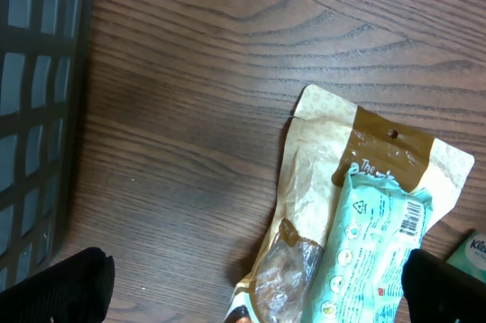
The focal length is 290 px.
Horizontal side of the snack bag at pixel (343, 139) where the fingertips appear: left
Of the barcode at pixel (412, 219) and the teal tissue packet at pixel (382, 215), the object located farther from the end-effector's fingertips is the barcode.
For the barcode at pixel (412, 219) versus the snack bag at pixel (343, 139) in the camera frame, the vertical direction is down.
